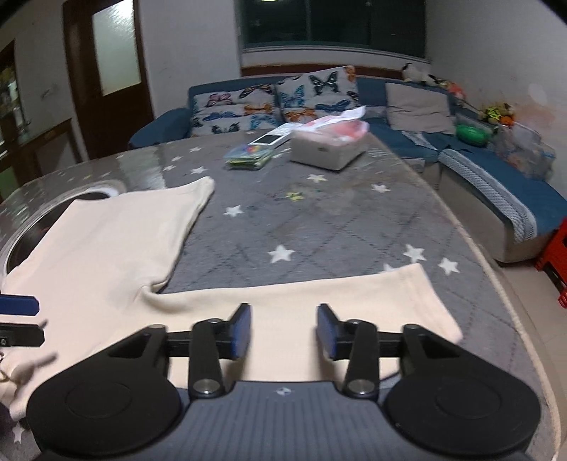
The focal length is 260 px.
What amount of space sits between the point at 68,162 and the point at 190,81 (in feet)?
5.184

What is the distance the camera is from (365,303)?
181mm

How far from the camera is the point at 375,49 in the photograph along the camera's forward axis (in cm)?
212.8

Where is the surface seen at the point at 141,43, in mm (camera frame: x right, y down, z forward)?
(-1177, -1673, 1448)

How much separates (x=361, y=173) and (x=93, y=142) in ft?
9.038

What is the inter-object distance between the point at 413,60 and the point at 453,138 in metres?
1.342

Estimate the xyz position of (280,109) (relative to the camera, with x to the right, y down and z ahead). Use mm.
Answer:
(-21, -985, 1727)

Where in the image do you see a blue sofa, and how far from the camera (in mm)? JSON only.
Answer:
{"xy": [496, 184], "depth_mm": 998}

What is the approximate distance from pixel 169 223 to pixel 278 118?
174.8 centimetres

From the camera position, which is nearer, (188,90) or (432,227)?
(432,227)

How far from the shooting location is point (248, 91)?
5.473 feet

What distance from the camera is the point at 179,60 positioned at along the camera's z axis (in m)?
1.612

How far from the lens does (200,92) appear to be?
5.575ft

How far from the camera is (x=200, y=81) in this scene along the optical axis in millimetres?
1748

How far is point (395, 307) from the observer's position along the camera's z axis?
17.5 centimetres

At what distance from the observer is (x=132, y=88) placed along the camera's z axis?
1.801 m

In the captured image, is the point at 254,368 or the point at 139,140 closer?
the point at 254,368

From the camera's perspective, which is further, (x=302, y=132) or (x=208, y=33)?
(x=208, y=33)
